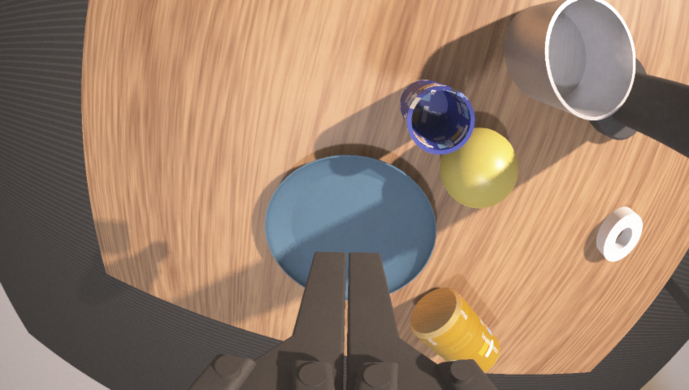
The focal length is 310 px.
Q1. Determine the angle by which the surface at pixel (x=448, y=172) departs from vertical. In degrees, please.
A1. 24

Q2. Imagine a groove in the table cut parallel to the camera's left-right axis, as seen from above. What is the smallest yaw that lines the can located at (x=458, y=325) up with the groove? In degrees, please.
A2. 49

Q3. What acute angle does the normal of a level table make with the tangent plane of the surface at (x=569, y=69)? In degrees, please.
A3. 90

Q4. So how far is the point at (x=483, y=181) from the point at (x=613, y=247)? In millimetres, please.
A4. 250

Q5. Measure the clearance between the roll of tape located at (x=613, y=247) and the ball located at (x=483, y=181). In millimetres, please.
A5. 179

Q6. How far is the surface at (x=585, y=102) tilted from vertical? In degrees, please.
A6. 0

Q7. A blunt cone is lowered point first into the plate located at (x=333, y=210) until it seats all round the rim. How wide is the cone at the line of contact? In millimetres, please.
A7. 164

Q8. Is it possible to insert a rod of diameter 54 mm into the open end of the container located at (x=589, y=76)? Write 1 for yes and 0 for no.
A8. 1

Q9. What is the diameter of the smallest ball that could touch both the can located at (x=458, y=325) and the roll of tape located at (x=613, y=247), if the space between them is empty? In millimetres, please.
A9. 174

